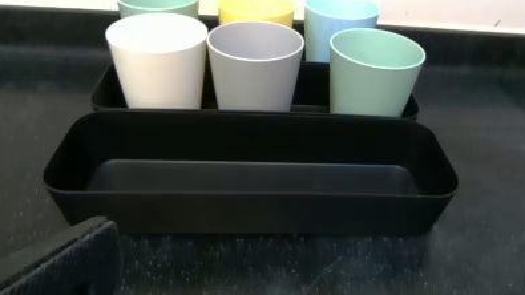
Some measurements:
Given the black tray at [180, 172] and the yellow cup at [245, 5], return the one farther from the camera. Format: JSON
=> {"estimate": "yellow cup"}
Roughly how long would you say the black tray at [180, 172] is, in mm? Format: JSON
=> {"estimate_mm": 270}
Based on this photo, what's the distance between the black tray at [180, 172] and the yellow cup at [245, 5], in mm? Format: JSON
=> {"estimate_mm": 205}
